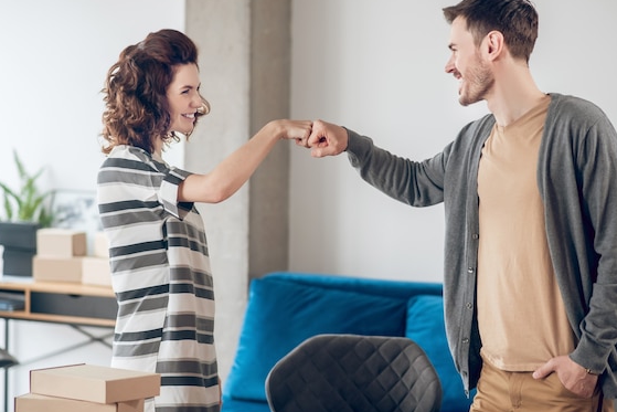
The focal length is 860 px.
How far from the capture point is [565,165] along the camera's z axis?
2035mm

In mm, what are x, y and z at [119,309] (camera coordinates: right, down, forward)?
(-469, 258, 2145)

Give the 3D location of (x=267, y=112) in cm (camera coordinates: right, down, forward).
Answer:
(-20, -45, 413)

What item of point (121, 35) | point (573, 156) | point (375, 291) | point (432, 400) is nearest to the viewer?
point (573, 156)

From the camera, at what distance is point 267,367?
3.69m

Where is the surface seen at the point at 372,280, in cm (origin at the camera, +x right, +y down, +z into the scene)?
(29, 34, 395)

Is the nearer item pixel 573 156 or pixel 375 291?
pixel 573 156

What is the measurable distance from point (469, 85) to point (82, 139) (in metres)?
3.08

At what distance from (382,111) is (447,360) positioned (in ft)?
4.17

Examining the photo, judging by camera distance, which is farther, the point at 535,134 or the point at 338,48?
the point at 338,48

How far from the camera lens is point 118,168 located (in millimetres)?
2159

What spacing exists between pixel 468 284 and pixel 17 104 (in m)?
3.56

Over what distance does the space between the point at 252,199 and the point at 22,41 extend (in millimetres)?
1898

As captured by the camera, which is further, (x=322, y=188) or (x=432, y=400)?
(x=322, y=188)

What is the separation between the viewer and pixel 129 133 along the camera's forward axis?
2.22 meters

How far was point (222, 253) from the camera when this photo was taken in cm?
408

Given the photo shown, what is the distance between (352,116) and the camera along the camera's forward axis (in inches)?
165

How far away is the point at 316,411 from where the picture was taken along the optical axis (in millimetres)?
2514

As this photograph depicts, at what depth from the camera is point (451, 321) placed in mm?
2289

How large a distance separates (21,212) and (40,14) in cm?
115

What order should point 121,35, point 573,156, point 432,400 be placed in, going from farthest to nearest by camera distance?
point 121,35
point 432,400
point 573,156

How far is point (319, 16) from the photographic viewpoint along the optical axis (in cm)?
425

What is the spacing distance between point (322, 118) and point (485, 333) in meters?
2.20
